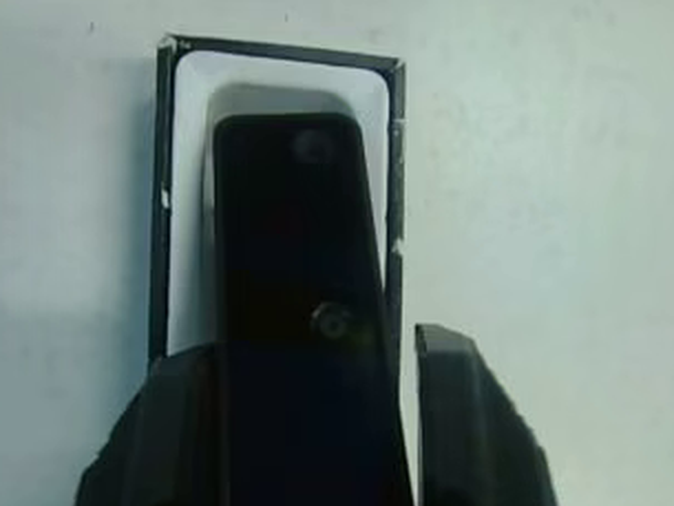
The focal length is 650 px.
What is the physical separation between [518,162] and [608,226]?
0.027 metres

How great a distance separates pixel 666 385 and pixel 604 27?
0.291 ft

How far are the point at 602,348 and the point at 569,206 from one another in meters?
0.035

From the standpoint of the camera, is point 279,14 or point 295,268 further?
point 279,14

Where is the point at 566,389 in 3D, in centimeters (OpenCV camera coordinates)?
(5.5, 3.3, 15.6)

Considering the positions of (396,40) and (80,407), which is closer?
(80,407)

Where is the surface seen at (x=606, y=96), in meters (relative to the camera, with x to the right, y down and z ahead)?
(0.065, -0.037, 0.172)

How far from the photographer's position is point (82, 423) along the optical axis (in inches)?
5.25

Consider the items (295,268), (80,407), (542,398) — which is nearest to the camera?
(295,268)

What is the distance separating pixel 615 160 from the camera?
0.170 m

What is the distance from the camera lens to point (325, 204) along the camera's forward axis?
0.116 m

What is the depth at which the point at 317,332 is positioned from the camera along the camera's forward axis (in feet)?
0.338

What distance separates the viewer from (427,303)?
0.504ft

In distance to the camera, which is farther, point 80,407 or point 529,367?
point 529,367

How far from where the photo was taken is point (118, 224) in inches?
5.64

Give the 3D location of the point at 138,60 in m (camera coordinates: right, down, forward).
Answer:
(-0.043, -0.041, 0.151)

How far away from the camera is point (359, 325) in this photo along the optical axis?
10.4 cm

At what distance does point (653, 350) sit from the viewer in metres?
0.162

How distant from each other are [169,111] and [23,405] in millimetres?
67

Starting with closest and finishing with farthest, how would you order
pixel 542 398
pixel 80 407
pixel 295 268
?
pixel 295 268 < pixel 80 407 < pixel 542 398

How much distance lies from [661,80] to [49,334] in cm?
15.8

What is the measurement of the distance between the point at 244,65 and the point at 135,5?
0.038 m

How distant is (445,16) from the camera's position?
16.8 centimetres
